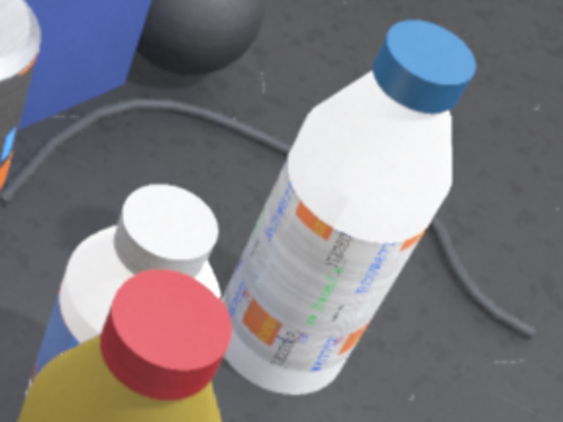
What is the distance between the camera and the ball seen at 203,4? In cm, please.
58.2 cm
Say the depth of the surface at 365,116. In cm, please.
44.4 cm
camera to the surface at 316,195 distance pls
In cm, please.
45.7 cm
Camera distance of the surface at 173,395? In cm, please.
32.5 cm
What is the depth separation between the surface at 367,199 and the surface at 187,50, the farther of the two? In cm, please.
14.3 cm
